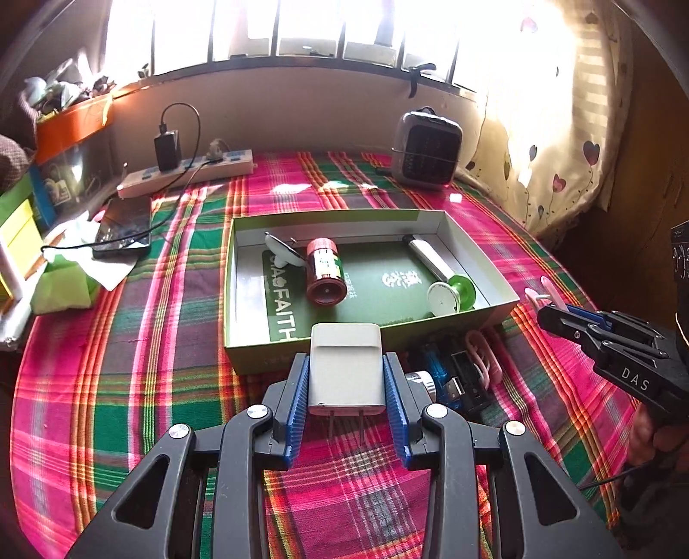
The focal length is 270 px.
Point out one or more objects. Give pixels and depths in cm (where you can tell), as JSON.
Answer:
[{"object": "charger", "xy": [346, 370], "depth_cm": 10.7}, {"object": "white disc", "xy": [282, 254], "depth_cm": 22.1}, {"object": "bottle", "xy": [325, 273], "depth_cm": 19.7}, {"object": "spool", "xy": [452, 295], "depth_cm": 19.9}, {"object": "white stick", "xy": [429, 258], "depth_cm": 26.4}, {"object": "box", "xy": [241, 344]}]

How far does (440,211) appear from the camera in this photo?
11.57 inches

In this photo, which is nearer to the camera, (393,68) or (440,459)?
(440,459)

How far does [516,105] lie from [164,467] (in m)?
0.798

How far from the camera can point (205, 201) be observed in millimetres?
321

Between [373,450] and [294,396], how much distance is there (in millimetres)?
91

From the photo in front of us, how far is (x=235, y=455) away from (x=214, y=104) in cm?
61.2

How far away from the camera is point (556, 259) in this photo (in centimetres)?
34.5

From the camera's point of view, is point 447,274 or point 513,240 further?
point 513,240

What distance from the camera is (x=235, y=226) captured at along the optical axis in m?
0.239

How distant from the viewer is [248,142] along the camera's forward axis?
48.5cm

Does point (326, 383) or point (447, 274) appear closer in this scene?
point (326, 383)

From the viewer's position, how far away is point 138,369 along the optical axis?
0.151m

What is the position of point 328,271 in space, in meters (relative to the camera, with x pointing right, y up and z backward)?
(-0.012, 0.015, -0.199)

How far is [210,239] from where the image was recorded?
26.1 centimetres

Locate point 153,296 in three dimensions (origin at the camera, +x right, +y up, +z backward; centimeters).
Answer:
(-17.7, -0.4, -20.0)

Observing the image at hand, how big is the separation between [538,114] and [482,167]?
231 millimetres

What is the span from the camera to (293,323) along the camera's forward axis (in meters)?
0.200
